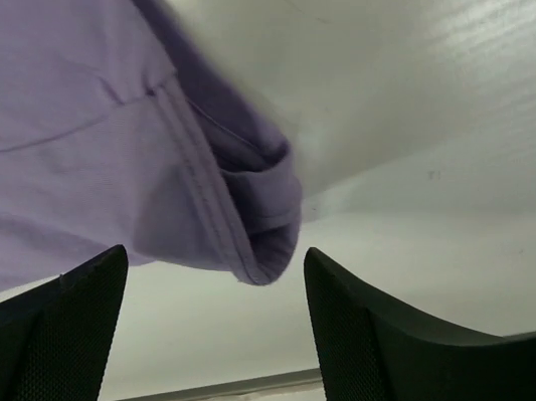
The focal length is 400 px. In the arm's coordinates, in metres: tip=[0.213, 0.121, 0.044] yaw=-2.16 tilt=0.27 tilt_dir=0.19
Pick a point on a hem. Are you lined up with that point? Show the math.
Hem: pixel (251, 242)
Spot straight below the gripper: (223, 227)
Error right in the image: about 0.011 m
Error up in the image: about -0.015 m
Image right, in the arm's axes = (cos(yaw), sin(yaw)) = (cos(-2.16), sin(-2.16)) = (-0.556, -0.831)
Image up, in the arm's axes = (-sin(yaw), cos(yaw)) = (0.831, -0.556)
Move = error right * image right + error up * image up = 0.011 * (-0.556, -0.831) + (-0.015) * (0.831, -0.556) = (-0.019, -0.001) m
Target = tip + move = (0.213, 0.121) + (-0.019, -0.001) = (0.194, 0.120) m
Length of the move = sqrt((-0.019)^2 + (-0.001)^2) = 0.019 m
Lined up (within 0.02 m)? 0.019 < 0.02, so yes
